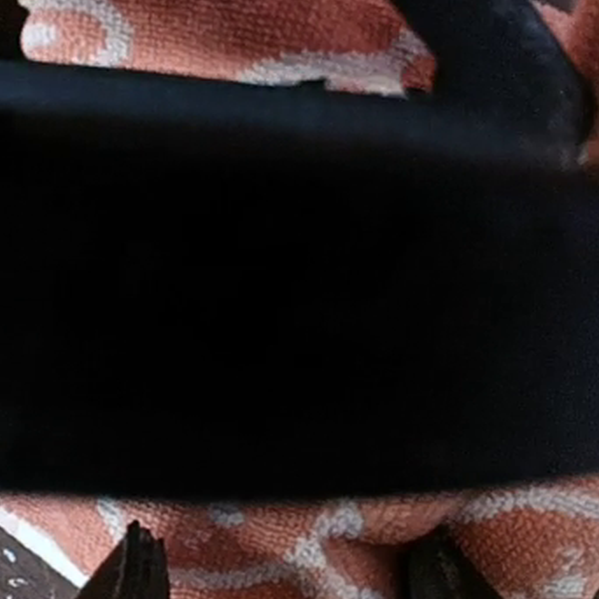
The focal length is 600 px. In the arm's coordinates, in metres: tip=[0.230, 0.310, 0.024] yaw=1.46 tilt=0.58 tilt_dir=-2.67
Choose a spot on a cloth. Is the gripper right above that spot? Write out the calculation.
Cloth: at (284, 582)
Where the gripper would land: (284, 556)
Error right in the picture ≈ 0.001 m
Error up in the picture ≈ -0.004 m
Picture right, in the arm's axes = (cos(yaw), sin(yaw)) = (cos(1.46), sin(1.46)) = (0.111, 0.994)
Picture up, in the arm's axes = (-sin(yaw), cos(yaw)) = (-0.994, 0.111)
Move = error right × picture right + error up × picture up = 0.001 × (0.111, 0.994) + (-0.004) × (-0.994, 0.111) = (0.004, 0.001) m
Goal = tip + move = (0.230, 0.310) + (0.004, 0.001) = (0.234, 0.311) m
Distance to move = √(0.004² + 0.001²) = 0.004 m
Lined up (within 0.02 m)? 0.004 < 0.02, so yes
